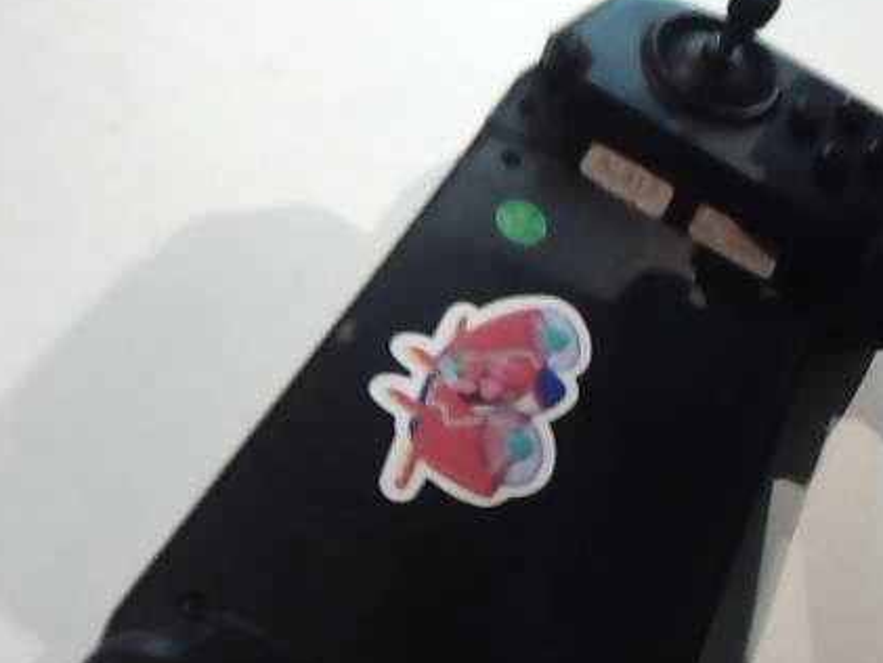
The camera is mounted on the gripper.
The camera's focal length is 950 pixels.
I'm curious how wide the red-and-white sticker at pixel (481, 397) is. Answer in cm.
3.5 centimetres

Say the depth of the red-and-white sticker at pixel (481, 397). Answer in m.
0.161 metres

